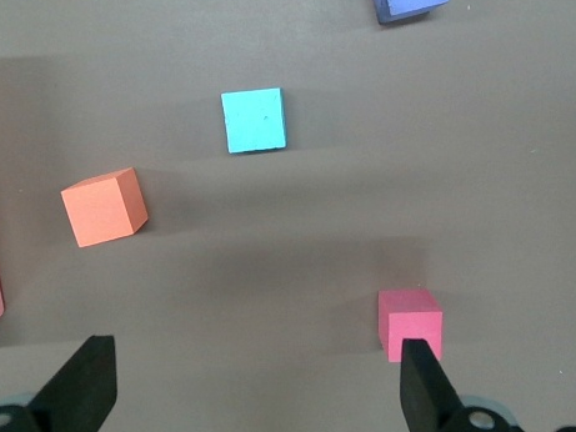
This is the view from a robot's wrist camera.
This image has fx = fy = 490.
Is the orange block at <105, 205> more than 48 millimeters in width?
Options: No | Yes
Answer:
Yes
Answer right or left: where is the free block at <410, 314> relative to the orange block at <105, 205> in the photo?
Options: right | left
Answer:
right
If the robot picked up the orange block at <105, 205>, which way would it have to carry it in the image to reach the free block at <410, 314>, down or up?
Options: up | down
Answer:
down
